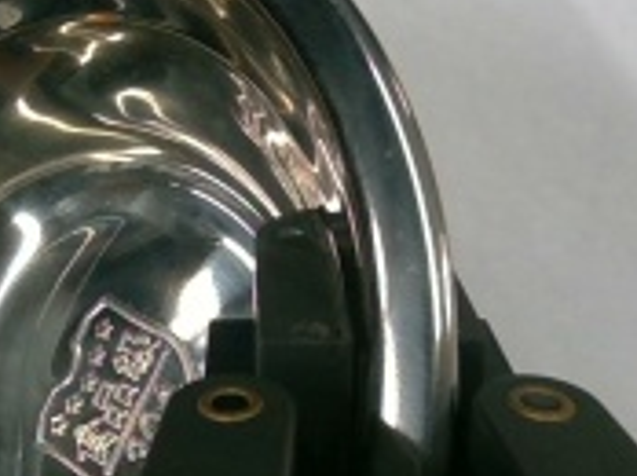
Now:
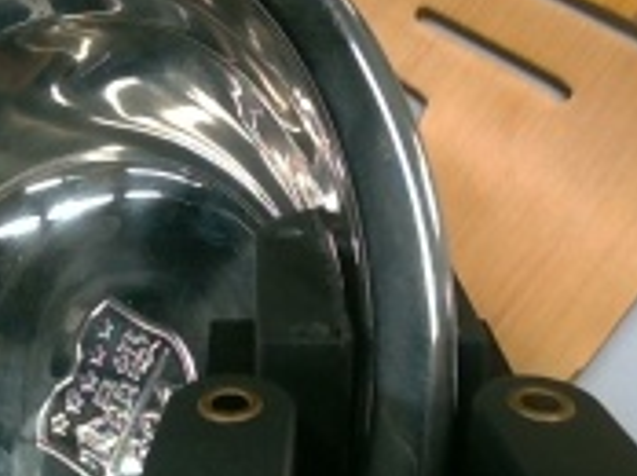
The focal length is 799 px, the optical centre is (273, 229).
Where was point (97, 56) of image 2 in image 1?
moved
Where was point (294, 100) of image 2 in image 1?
moved
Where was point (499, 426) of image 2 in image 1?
on the gripper
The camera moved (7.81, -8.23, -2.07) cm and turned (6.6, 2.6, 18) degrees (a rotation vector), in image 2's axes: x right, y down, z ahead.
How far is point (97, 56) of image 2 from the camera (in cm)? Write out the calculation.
Match in image 1: it moved, so can't triangulate
Depth by eye ~ 13.3 cm
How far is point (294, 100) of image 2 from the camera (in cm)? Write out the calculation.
Match in image 1: it moved, so can't triangulate
Depth by eye ~ 9.5 cm
